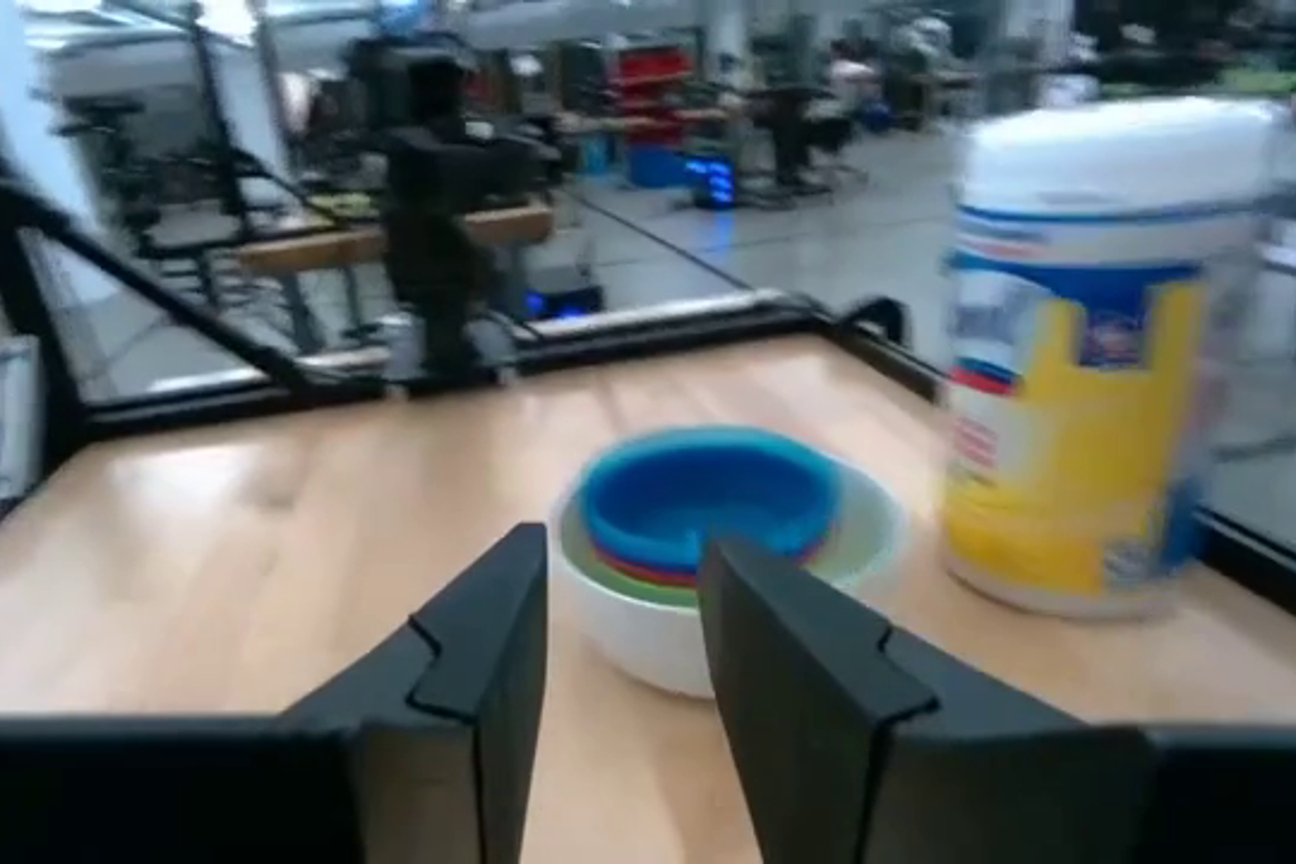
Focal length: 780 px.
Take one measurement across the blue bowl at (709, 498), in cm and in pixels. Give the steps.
True span ≈ 11.5 cm
Edges: (582, 500), (836, 500)
Span in pixels = 836 − 582 = 254 px
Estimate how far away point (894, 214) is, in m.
4.17
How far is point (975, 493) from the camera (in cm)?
36.4
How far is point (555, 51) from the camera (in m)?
4.28
